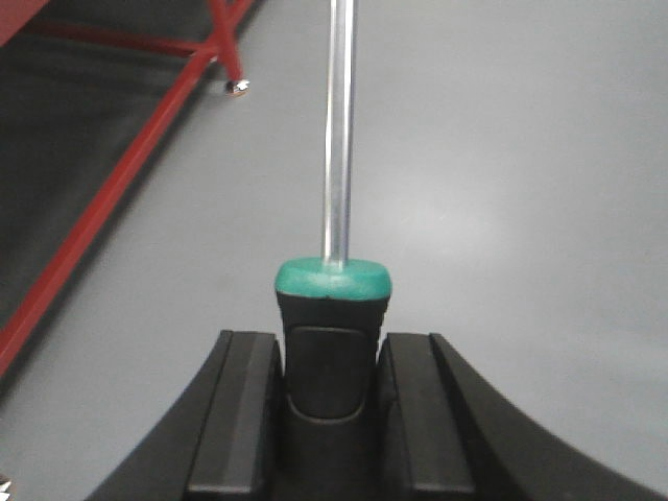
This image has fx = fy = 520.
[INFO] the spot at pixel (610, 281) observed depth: 4 feet
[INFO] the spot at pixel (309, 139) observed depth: 5 feet
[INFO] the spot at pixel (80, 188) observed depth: 5 feet
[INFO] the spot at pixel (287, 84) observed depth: 6 feet
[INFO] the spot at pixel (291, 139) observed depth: 5 feet
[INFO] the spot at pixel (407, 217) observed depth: 5 feet
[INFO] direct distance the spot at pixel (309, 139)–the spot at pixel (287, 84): 1 foot
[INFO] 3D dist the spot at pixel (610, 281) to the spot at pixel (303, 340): 5 feet
